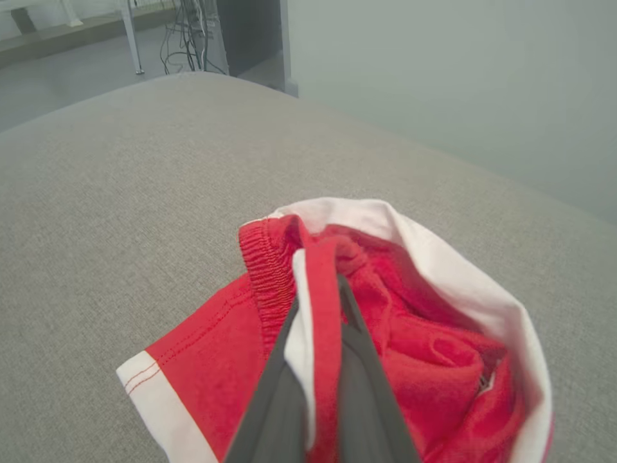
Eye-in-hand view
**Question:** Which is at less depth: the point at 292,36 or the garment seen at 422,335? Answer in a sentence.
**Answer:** The nearer to the camera, of the point at 292,36 and the garment seen at 422,335, is the garment seen at 422,335.

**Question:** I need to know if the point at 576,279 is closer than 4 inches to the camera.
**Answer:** no

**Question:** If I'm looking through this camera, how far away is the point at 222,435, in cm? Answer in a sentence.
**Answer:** From the lens, the point at 222,435 is about 15.5 centimetres away.

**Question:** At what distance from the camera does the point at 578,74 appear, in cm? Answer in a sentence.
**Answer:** The camera is separated from the point at 578,74 by 46.6 centimetres.

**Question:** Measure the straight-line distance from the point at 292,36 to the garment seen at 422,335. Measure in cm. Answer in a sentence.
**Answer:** The direct distance between the point at 292,36 and the garment seen at 422,335 works out to 86.2 centimetres.

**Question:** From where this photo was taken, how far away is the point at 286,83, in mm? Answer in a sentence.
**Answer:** The point at 286,83 lies at roughly 904 millimetres from the camera.

